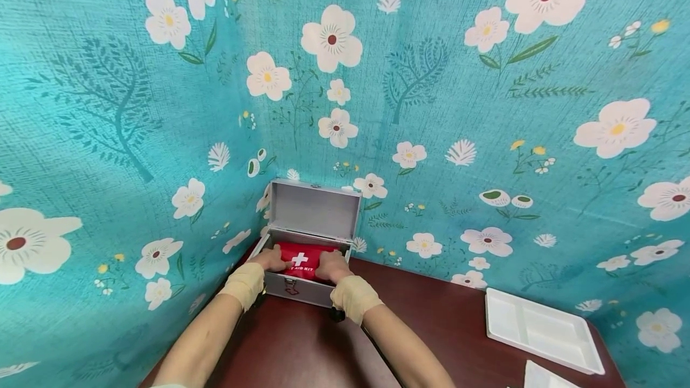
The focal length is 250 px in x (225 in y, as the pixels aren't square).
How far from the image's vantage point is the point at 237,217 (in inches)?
23.17

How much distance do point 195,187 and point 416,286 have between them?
0.738 m

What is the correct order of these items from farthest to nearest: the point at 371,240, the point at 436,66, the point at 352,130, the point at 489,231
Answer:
the point at 371,240 → the point at 489,231 → the point at 352,130 → the point at 436,66

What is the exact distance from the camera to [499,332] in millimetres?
627

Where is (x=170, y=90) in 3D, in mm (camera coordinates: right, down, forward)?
(-214, -145, 322)

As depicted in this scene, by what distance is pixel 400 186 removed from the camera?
634 millimetres

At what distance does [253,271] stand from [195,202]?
182mm

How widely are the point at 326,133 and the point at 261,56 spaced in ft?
0.691

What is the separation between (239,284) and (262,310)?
0.723 ft

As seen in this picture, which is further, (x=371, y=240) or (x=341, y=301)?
(x=371, y=240)

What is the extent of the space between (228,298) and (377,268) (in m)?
0.527

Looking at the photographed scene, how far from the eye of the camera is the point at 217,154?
0.456m

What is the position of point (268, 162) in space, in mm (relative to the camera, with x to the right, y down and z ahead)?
(-188, -92, 666)

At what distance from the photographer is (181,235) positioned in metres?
0.449

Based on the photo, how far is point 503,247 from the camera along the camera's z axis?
62.9 centimetres

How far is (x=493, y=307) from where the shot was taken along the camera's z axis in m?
0.676

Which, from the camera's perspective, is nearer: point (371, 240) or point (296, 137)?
point (296, 137)

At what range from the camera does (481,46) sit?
405 mm

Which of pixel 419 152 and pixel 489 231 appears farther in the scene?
pixel 489 231

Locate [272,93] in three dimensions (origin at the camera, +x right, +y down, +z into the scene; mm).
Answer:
(-146, -241, 550)

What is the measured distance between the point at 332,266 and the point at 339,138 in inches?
12.53

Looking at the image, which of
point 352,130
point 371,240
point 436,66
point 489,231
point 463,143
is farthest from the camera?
point 371,240

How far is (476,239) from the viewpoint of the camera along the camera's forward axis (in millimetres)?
651
